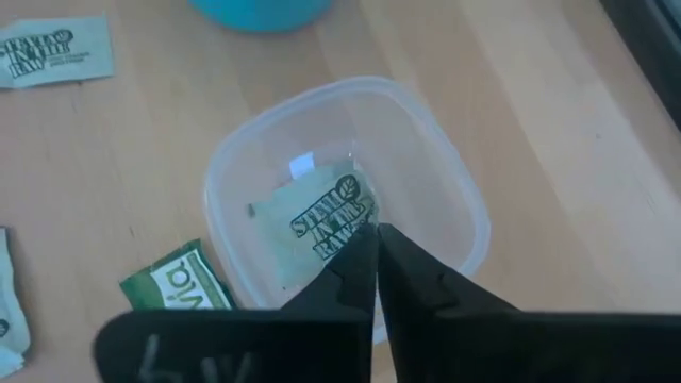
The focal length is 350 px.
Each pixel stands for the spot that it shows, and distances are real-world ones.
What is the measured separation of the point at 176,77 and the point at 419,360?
0.171 metres

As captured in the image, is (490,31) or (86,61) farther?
(490,31)

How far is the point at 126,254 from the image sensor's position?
151 mm

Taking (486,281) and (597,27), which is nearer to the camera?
(486,281)

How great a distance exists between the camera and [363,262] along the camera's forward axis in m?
0.079

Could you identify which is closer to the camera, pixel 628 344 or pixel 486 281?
pixel 628 344

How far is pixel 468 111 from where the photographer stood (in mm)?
192

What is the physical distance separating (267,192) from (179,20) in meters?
0.106

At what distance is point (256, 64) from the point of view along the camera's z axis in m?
0.183

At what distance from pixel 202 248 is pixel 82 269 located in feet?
0.164

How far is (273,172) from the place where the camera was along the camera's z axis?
0.169m

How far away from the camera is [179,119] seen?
0.169 metres

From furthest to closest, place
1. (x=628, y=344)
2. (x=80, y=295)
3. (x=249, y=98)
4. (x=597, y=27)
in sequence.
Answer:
(x=597, y=27)
(x=249, y=98)
(x=80, y=295)
(x=628, y=344)

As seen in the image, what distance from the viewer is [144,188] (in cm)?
15.9

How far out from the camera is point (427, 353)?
0.210 feet

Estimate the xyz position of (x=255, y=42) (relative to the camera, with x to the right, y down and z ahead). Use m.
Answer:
(-0.044, -0.080, 0.186)

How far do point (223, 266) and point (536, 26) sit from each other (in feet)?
0.756

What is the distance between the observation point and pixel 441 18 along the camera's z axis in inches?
8.11

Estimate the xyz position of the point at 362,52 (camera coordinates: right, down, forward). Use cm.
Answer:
(1.4, -7.7, 19.3)

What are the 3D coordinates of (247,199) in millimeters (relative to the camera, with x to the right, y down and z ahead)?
(-43, 4, 164)

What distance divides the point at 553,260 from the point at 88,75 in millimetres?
252

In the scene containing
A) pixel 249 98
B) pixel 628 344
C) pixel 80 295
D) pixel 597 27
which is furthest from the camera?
pixel 597 27
